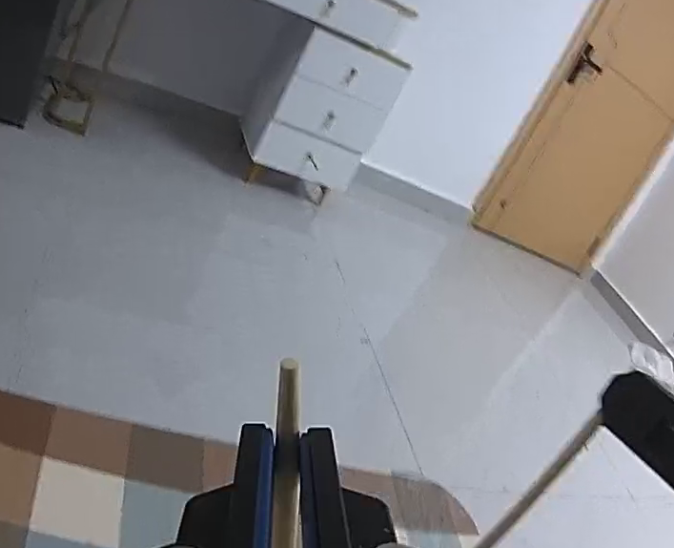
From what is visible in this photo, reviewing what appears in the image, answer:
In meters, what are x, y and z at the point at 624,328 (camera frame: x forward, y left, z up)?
(2.801, -1.506, -0.267)

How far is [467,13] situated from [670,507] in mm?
1917

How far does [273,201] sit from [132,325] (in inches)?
34.42

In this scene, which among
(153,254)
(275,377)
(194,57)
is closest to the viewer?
(275,377)

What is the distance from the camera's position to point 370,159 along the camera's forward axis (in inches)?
96.30

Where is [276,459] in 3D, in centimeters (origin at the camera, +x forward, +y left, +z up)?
(11.8, 1.2, -3.9)

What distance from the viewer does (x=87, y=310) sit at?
103.5 cm

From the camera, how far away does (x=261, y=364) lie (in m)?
1.17

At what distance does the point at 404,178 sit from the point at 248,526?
99.08 inches

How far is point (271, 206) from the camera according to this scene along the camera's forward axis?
182.0 centimetres

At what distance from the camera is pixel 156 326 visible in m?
1.10

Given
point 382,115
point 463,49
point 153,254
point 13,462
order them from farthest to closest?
point 463,49, point 382,115, point 153,254, point 13,462

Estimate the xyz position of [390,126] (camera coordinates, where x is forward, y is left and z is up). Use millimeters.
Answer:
(2372, -225, 606)

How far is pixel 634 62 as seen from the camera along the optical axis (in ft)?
8.02

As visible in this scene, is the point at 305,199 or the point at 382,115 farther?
the point at 305,199

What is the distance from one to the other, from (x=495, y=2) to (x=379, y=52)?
80.0 cm

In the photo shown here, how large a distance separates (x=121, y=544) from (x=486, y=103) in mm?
2394

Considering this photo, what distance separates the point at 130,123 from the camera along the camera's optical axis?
183.8 cm

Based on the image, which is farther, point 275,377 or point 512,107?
point 512,107

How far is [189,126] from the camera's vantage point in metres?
2.06

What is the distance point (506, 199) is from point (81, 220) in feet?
6.69

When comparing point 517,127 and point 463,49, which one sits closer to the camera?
point 463,49

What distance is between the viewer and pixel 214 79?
207.7 cm
